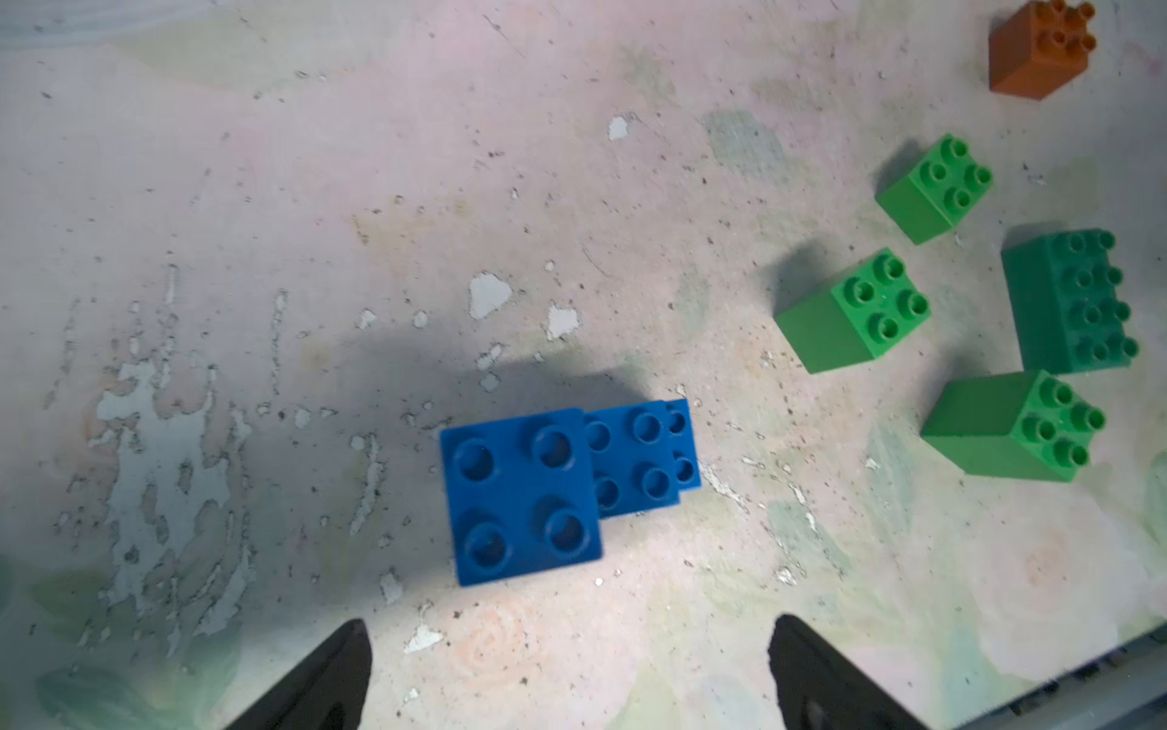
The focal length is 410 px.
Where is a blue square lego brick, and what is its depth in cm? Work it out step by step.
Location: (626, 432)
Endpoints: (623, 407), (640, 511)
Span in pixels = √((640 − 623)² + (511 − 407)²) = 105 px
Real span ≈ 3.1 cm
Depth = focal length × real span ÷ span in pixels = 410 × 3.1 ÷ 105 = 12.1 cm
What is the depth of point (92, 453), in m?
0.163
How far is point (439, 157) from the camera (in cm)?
18.3
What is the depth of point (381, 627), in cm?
16.8
